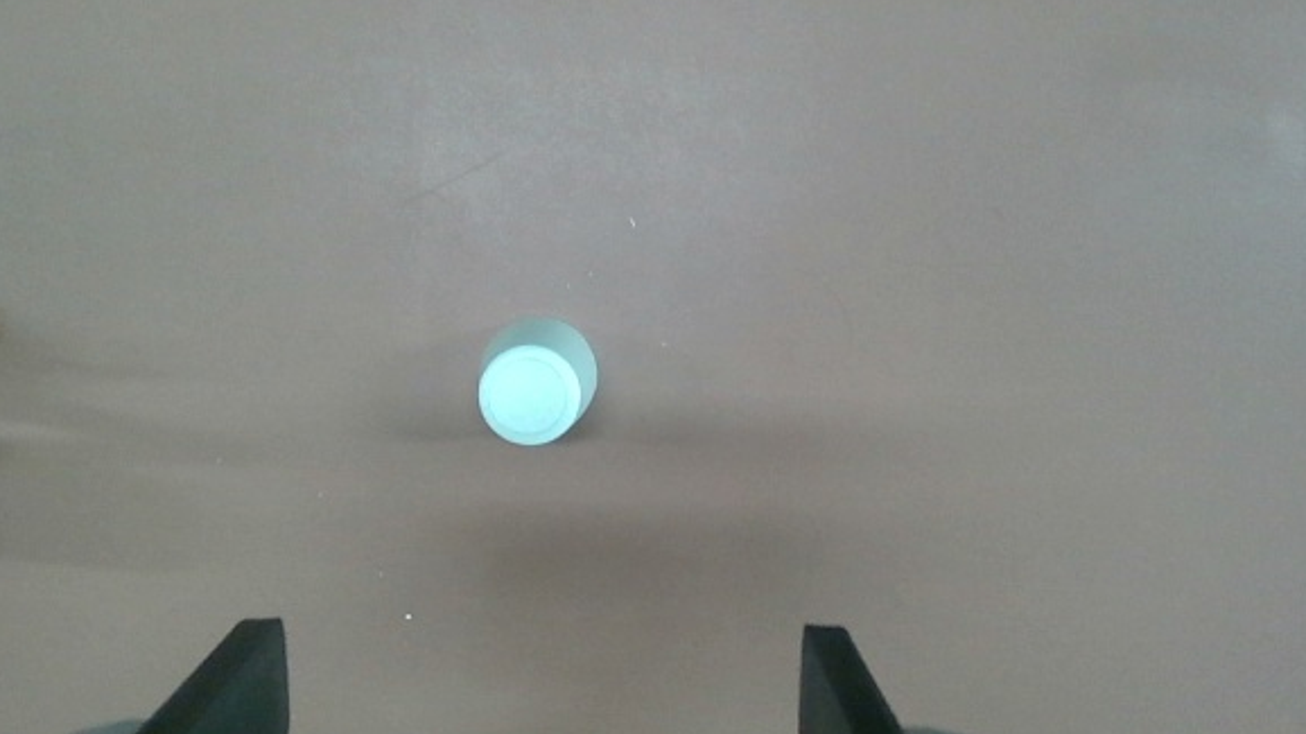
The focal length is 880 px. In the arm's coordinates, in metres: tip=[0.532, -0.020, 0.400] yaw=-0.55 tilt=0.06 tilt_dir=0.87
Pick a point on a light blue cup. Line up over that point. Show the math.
Light blue cup: at (538, 369)
Where the gripper would land: (581, 402)
Error right in the image ≈ -0.023 m
Error up in the image ≈ 0.020 m
Image right, in the arm's axes = (cos(yaw), sin(yaw)) = (cos(-0.55), sin(-0.55)) = (0.853, -0.523)
Image up, in the arm's axes = (-sin(yaw), cos(yaw)) = (0.523, 0.853)
Move = error right * image right + error up * image up = -0.023 * (0.853, -0.523) + 0.020 * (0.523, 0.853) = (-0.009, 0.029) m
Target = tip + move = (0.532, -0.020) + (-0.009, 0.029) = (0.523, 0.009) m
Length of the move = sqrt((-0.009)^2 + 0.029^2) = 0.030 m
Lined up before moving (within 0.02 m)? 0.030 >= 0.02, so no
